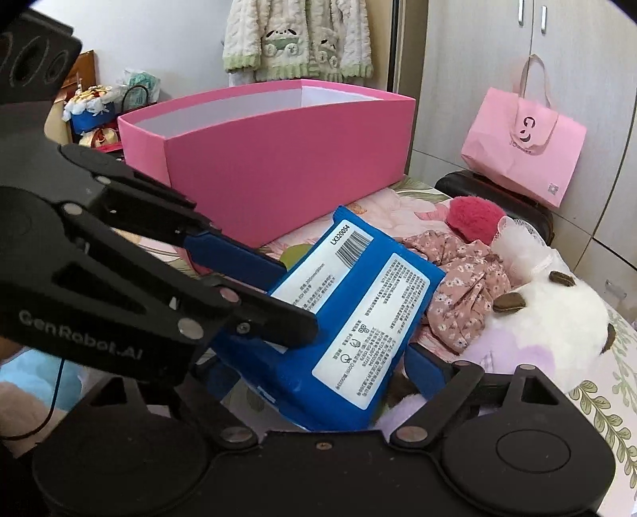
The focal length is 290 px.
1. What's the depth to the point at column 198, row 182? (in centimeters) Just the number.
17.1
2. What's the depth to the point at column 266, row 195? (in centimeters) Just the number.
21.9
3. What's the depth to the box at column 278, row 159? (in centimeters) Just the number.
20.7
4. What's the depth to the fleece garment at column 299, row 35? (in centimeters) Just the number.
74.7
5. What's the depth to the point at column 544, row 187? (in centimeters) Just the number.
57.2
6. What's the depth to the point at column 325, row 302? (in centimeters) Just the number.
13.9
